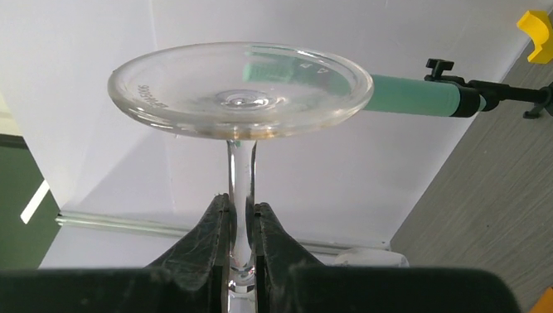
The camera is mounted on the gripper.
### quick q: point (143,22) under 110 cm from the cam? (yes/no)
Yes

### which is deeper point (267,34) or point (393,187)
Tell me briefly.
Point (393,187), I'd say.

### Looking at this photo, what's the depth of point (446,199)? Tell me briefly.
Roughly 73.2 cm from the viewpoint.

